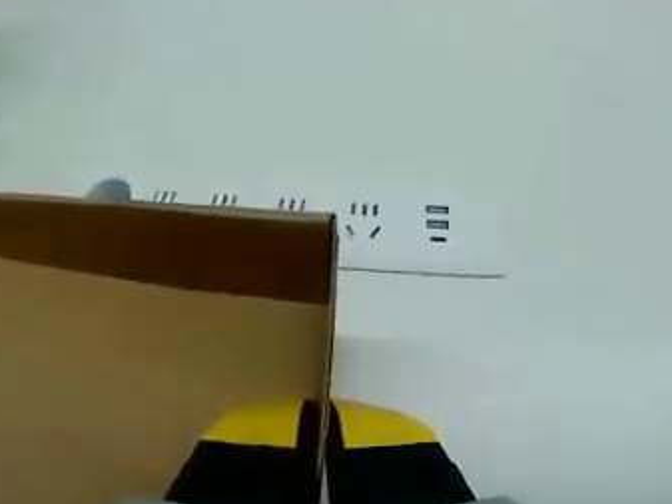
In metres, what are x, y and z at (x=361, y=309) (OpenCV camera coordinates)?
(0.013, 0.029, 0.212)

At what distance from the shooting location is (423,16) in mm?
337

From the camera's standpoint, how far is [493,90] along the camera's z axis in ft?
0.94

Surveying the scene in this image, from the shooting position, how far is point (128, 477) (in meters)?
0.12

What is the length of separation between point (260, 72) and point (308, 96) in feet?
0.17

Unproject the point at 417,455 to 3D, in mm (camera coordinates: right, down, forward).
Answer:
(19, 45, 85)

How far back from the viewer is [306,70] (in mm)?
304

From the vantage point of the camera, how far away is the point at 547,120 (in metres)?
0.27

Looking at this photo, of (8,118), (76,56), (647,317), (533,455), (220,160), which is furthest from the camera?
(76,56)

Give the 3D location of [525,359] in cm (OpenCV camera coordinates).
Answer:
(9.6, 5.6, 19.3)

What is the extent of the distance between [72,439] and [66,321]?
0.05 metres

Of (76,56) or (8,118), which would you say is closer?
(8,118)

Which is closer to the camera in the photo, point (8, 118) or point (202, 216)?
point (202, 216)

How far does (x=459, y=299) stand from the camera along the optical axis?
0.21 m

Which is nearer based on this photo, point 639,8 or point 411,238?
point 411,238

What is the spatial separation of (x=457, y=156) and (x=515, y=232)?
0.06 metres

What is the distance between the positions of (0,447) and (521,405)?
239mm

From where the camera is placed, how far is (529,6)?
35.1 centimetres

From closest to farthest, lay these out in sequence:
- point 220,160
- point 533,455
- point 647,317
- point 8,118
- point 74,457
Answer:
point 74,457, point 533,455, point 647,317, point 220,160, point 8,118

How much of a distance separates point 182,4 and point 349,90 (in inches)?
9.84

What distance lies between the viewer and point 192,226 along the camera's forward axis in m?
0.13

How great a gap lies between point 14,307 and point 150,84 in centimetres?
23.1

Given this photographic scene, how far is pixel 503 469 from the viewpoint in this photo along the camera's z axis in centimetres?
16.9
